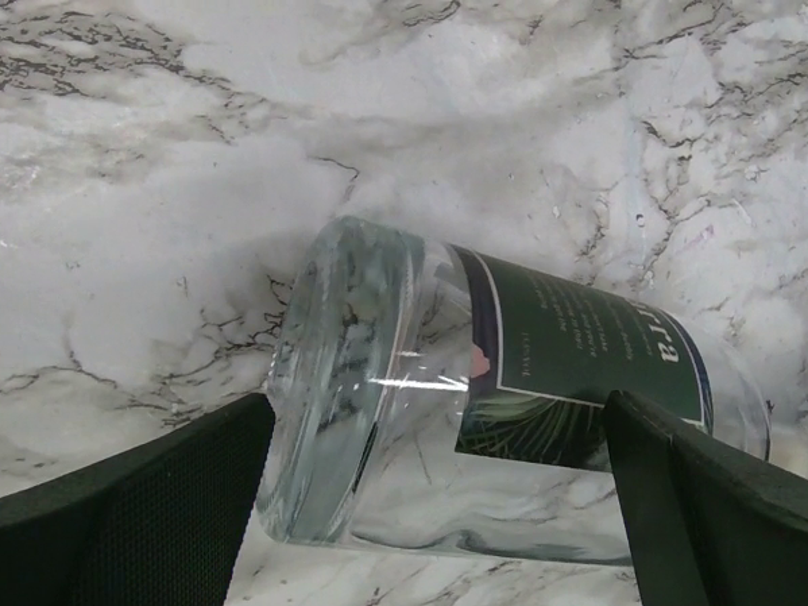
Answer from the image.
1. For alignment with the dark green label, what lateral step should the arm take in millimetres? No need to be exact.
Right 35 mm.
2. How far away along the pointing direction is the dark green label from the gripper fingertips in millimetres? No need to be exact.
16 mm.
